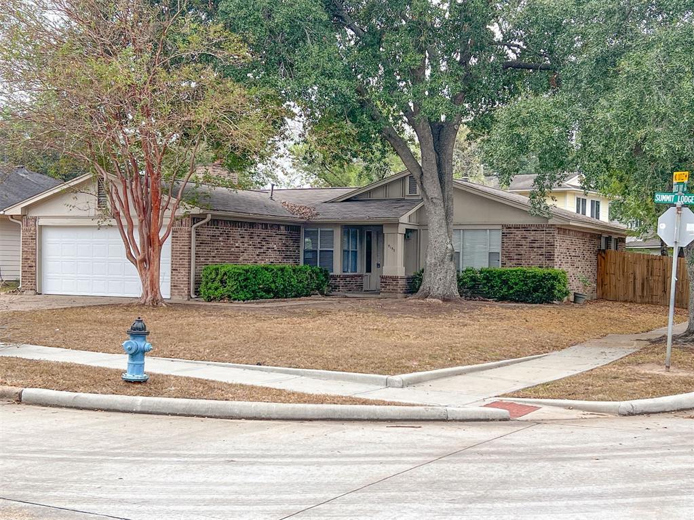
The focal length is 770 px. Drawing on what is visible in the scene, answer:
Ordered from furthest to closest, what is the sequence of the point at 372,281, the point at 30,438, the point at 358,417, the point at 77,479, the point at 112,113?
the point at 372,281, the point at 112,113, the point at 358,417, the point at 30,438, the point at 77,479

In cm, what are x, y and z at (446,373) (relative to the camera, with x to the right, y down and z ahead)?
(154, 177, 1195)

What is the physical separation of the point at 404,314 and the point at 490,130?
754 cm

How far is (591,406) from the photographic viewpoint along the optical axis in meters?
9.89

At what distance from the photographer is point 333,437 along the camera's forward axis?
804 centimetres

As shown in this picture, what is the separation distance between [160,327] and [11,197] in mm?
18423

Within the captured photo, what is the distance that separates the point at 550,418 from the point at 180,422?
4.42m

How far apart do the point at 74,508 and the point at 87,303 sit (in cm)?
1811

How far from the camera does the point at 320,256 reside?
94.0 feet

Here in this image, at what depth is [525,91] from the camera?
23.2 meters

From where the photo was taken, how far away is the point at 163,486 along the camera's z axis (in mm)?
6024

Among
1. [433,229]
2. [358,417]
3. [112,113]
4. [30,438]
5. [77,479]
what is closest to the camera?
[77,479]

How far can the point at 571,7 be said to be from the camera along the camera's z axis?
18.8m

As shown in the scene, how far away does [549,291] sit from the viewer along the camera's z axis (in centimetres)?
2490

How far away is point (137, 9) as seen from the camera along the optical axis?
19.0 m

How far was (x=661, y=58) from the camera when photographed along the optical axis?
14.6 metres

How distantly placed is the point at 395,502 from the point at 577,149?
12214 millimetres

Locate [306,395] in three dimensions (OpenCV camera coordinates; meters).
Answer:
(-0.52, 1.74, 9.83)

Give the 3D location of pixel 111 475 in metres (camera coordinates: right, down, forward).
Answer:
(-1.94, 1.78, 6.34)

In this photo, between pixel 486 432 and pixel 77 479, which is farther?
pixel 486 432

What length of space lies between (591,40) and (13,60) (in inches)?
522

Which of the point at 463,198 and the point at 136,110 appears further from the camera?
the point at 463,198

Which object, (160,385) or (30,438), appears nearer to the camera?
(30,438)
